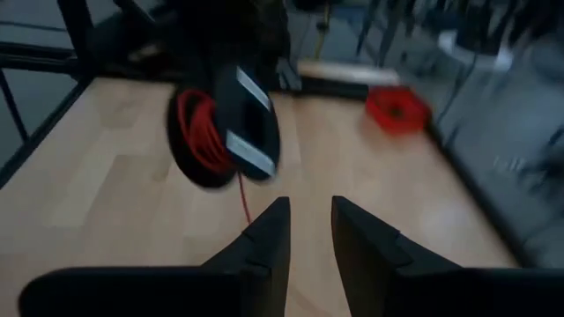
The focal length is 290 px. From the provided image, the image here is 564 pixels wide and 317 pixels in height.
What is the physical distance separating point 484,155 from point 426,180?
6.097 ft

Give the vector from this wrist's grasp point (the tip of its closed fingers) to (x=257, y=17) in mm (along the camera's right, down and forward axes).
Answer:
(-29, -115, 83)

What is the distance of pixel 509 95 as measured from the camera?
2802 mm

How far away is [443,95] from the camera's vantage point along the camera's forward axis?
8.293 ft

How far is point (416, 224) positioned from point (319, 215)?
15.5 centimetres

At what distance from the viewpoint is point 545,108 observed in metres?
2.698

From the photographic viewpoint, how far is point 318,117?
61.3cm

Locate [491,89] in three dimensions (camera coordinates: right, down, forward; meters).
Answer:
(2.076, -0.710, 2.839)

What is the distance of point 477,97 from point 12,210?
126.54 inches

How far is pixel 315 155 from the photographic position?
523mm

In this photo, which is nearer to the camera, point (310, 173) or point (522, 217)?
point (310, 173)

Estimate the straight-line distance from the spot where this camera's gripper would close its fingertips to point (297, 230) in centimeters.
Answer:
30.4

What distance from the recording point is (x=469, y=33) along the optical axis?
5.185 feet

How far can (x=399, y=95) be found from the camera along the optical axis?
67.1cm

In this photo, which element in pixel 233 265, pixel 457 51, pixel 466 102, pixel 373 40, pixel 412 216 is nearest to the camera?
pixel 233 265

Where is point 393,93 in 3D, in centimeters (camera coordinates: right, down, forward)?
(25.5, -15.5, 66.7)

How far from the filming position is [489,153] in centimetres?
201.1

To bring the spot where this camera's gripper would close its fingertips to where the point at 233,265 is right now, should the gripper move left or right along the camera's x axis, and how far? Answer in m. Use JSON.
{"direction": "left", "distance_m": 0.021}

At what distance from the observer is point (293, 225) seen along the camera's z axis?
0.406m

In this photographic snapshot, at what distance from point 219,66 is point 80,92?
1.668 ft

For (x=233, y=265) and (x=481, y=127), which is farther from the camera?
(x=481, y=127)

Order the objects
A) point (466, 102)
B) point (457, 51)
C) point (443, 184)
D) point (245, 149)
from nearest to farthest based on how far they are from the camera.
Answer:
point (245, 149)
point (443, 184)
point (457, 51)
point (466, 102)

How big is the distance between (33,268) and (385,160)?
537 millimetres

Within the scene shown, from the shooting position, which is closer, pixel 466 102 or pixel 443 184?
pixel 443 184

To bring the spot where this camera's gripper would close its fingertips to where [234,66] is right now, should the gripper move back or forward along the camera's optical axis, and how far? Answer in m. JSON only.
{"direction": "forward", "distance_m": 0.079}

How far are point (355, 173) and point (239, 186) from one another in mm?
206

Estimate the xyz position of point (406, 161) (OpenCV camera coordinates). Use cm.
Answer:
(23.7, 0.3, 55.3)
